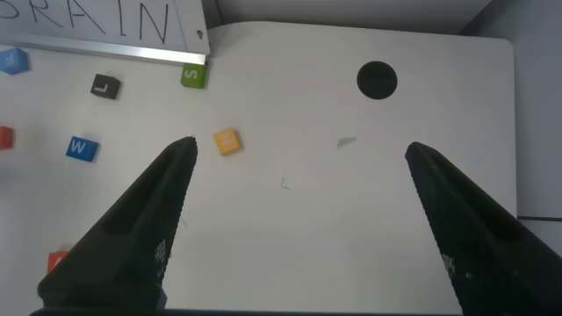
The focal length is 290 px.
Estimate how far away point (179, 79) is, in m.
0.422
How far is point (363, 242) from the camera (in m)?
0.387
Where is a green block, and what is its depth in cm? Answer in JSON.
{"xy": [194, 74], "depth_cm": 40.5}
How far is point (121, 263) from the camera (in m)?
0.073
